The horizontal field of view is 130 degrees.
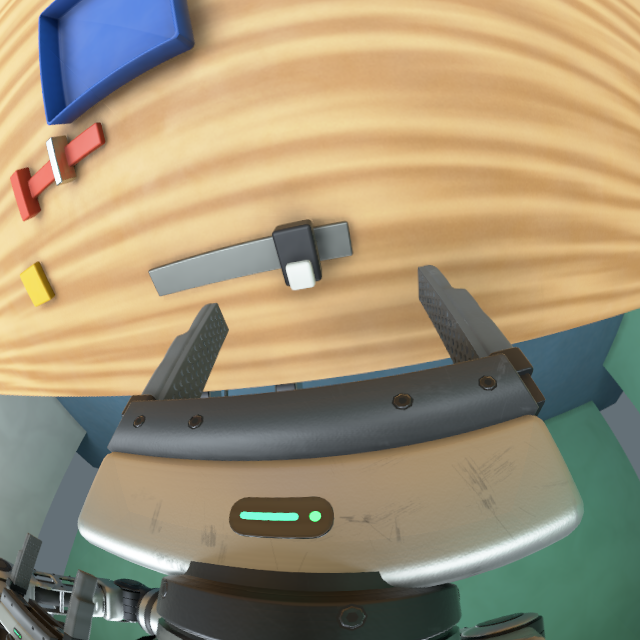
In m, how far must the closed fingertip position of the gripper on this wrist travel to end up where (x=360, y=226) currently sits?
0.088

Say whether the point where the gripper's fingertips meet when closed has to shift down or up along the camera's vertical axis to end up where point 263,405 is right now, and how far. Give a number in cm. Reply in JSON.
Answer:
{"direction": "down", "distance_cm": 3.2}

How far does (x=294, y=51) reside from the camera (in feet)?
0.434

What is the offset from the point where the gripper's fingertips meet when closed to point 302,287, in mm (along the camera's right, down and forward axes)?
(-11, -12, 46)

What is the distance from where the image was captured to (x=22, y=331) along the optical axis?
0.270 m

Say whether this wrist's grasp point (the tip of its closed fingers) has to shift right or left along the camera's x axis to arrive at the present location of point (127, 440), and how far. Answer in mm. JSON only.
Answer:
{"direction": "left", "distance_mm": 51}

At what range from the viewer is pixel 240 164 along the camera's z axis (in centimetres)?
18.0

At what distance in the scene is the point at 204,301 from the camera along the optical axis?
0.800ft

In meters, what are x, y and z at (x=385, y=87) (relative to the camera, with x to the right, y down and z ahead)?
(0.046, -0.162, 0.147)

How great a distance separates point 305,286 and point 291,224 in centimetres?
4.5

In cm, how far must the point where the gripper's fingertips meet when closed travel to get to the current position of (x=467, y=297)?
7.8

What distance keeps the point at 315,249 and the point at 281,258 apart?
0.081ft

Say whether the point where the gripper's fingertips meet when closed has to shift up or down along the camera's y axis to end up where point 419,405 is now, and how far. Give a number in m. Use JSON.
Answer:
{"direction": "down", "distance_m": 0.029}

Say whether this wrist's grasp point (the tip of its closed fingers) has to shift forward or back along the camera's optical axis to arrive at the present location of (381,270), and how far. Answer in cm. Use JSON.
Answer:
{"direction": "forward", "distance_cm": 7.5}

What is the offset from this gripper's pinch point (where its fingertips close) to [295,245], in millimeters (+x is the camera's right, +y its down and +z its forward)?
(-15, -40, 37)

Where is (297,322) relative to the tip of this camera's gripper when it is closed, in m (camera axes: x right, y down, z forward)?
(-0.019, 0.013, 0.103)

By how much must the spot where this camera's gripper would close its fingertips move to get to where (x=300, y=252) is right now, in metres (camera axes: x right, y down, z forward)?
(-0.012, -0.036, 0.040)

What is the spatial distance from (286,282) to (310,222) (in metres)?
0.047

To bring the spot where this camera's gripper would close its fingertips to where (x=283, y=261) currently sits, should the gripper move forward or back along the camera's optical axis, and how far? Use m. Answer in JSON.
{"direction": "forward", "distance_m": 0.044}

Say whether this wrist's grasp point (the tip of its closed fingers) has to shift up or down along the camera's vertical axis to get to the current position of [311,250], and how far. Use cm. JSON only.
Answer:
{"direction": "up", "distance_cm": 3.7}
